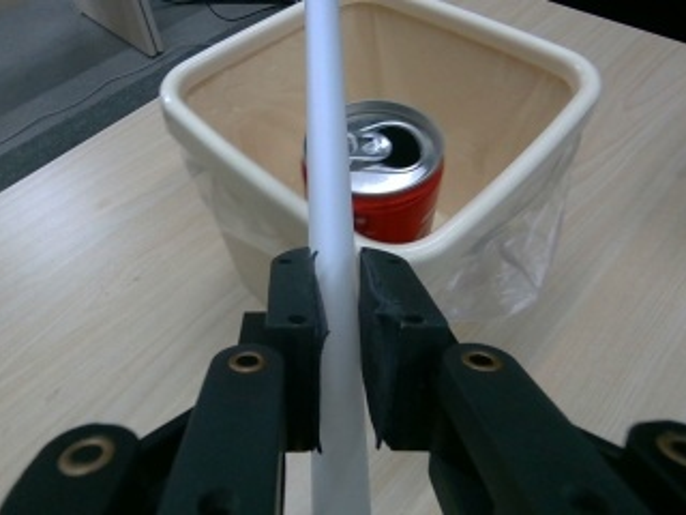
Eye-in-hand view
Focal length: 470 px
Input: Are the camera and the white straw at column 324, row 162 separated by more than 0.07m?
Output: yes
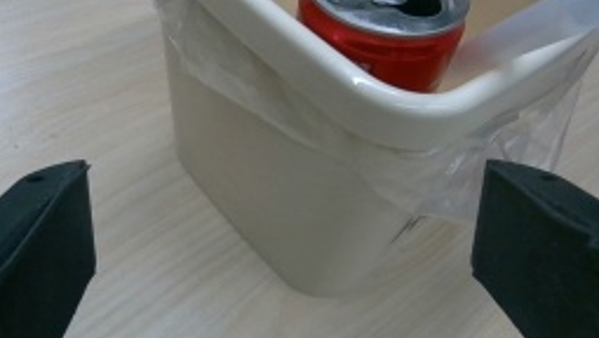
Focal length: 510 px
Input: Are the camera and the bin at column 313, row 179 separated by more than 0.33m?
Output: no
